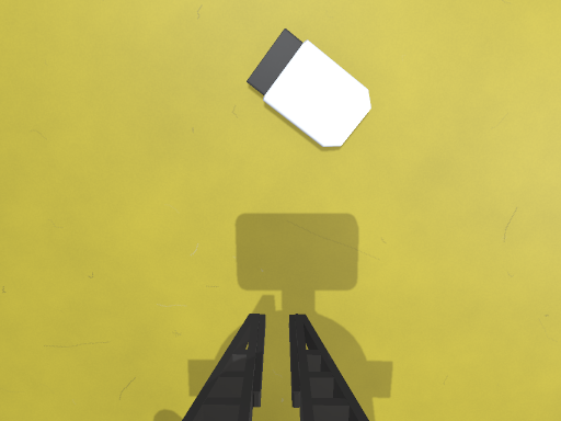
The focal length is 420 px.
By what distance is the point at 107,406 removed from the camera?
0.23 metres

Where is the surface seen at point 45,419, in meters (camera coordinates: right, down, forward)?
(-0.125, 0.110, 0.231)

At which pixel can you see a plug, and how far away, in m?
[310, 90], 0.174 m

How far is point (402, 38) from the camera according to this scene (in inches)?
7.02

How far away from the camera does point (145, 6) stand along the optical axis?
0.17m

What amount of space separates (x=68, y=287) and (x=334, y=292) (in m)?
0.13

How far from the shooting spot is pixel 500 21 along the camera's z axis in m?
0.18

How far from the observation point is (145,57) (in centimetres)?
18.1

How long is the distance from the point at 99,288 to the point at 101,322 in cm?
1.8

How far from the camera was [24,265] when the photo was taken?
20.7cm

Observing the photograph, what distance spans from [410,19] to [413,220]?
90mm

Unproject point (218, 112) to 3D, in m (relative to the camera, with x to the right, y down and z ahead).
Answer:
(-0.027, -0.044, 0.187)

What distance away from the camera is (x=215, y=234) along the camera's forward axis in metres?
0.20

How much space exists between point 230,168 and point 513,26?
0.14 metres

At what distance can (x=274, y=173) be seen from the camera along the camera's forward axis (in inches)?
7.66
